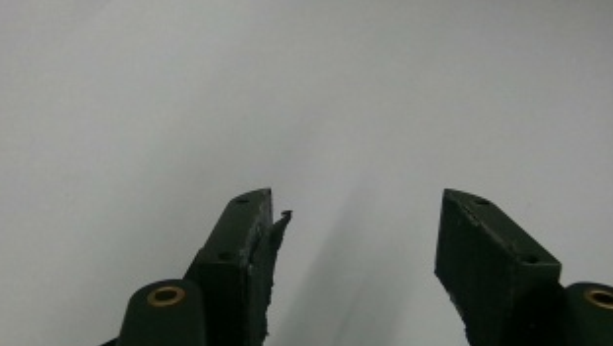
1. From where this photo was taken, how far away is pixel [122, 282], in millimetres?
161 millimetres
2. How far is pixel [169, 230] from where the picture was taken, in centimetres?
17.2 centimetres
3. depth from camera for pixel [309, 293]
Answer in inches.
6.3 inches
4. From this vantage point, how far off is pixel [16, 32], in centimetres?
22.9 centimetres
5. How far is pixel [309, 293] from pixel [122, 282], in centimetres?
7.1 centimetres
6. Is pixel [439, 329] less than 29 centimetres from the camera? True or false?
True
